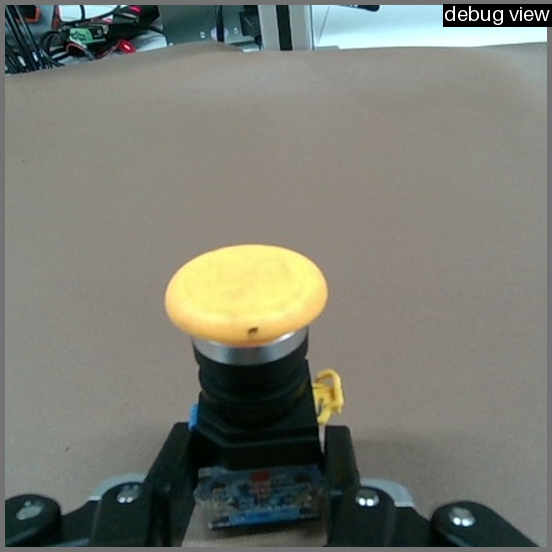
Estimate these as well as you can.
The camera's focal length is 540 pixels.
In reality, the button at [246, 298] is 1.5 in wide.
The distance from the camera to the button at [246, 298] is 4.7 in.
